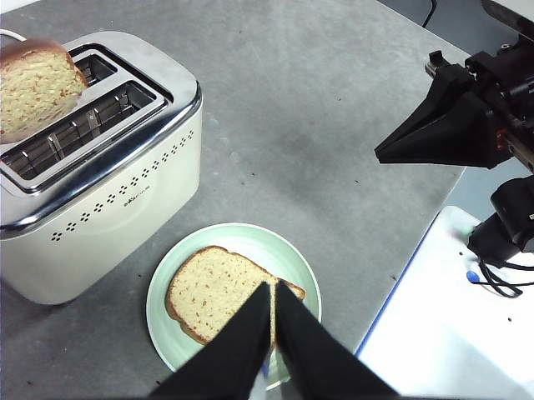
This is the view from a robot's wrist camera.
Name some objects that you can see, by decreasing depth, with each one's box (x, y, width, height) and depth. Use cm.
- light green plate: [146, 223, 175, 166]; 51.2 cm
- bread slice: [165, 246, 140, 100]; 45.0 cm
- bread slice: [0, 38, 87, 105]; 33.8 cm
- silver toaster: [0, 32, 202, 272]; 30.8 cm

